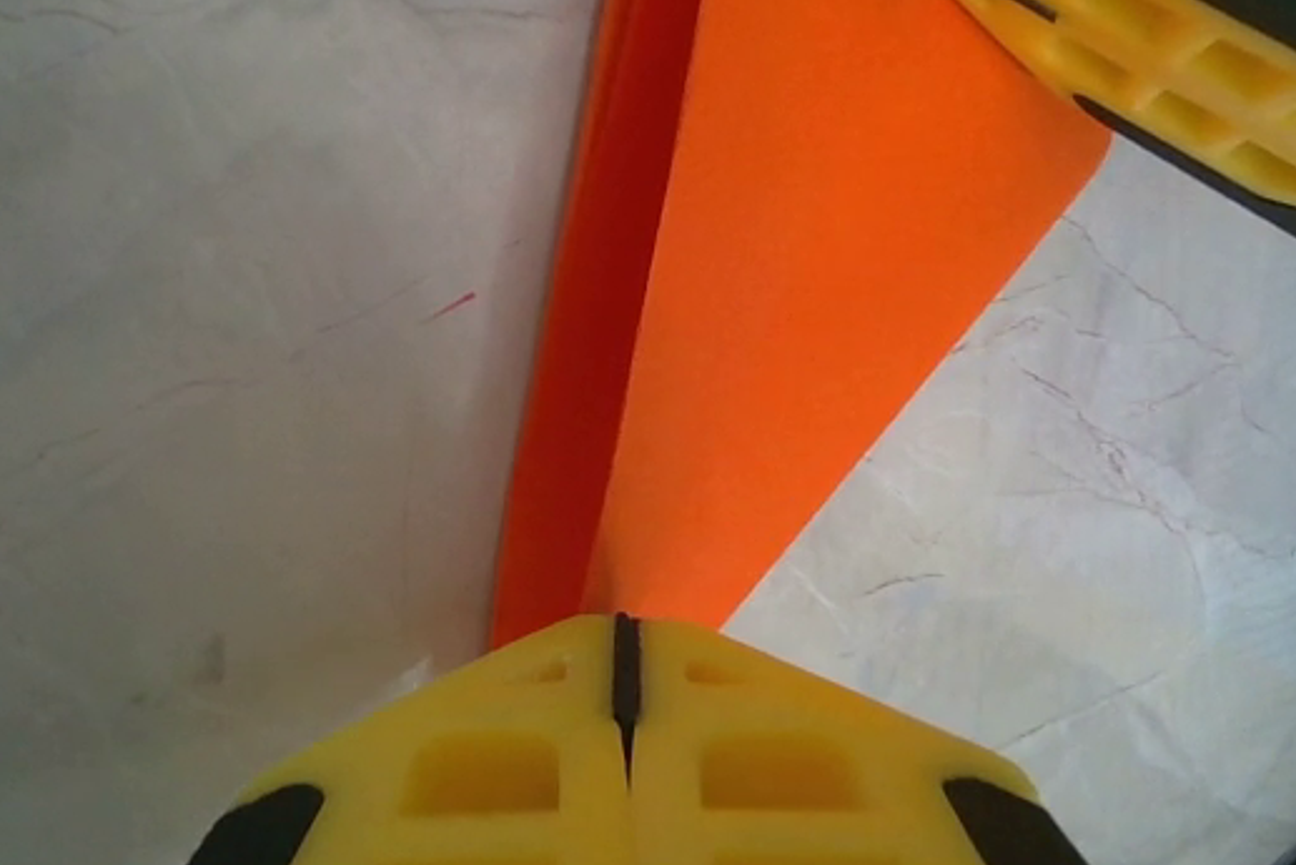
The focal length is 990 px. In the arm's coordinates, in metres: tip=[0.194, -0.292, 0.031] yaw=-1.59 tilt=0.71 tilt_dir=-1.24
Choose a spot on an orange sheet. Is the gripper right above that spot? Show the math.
Orange sheet: pixel (820, 169)
Where the gripper would land: (558, 626)
Offset right in the picture ≈ 0.033 m
Offset up in the picture ≈ 0.046 m
Picture right, in the arm's axes = (cos(yaw), sin(yaw)) = (cos(-1.59), sin(-1.59)) = (-0.019, -1.000)
Picture up, in the arm's axes = (-sin(yaw), cos(yaw)) = (1.000, -0.019)
Move = offset right × picture right + offset up × picture up = 0.033 × (-0.019, -1.000) + 0.046 × (1.000, -0.019) = (0.045, -0.034) m
Target = tip + move = (0.194, -0.292) + (0.045, -0.034) = (0.239, -0.326) m
Length of the move = √(0.045² + (-0.034)²) = 0.056 m
Lined up (within 0.02 m)? 0.056 ≥ 0.02, so no
